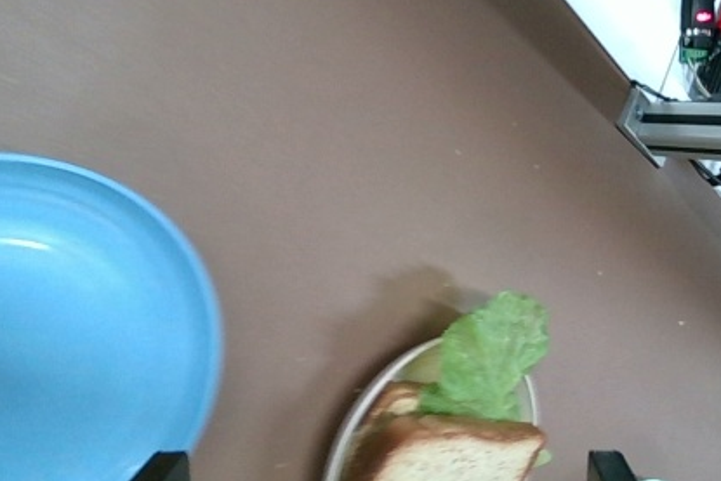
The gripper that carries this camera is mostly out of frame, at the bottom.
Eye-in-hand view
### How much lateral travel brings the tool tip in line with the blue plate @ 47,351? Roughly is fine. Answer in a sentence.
Measured left/right from the fingertips, the blue plate @ 47,351 sits 0.17 metres to the left.

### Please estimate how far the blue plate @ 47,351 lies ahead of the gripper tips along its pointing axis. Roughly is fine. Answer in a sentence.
The approach depth from the fingertips to the blue plate @ 47,351 is about 0.15 metres.

